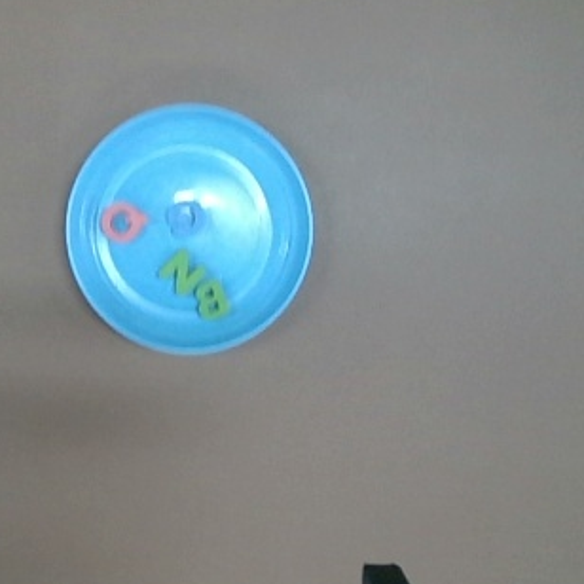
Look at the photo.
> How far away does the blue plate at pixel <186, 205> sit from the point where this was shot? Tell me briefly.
Along the camera's viewing axis, the blue plate at pixel <186, 205> is 60.2 cm out.
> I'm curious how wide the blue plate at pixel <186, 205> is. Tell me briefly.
Width-wise, the blue plate at pixel <186, 205> comes in at 19.7 cm.
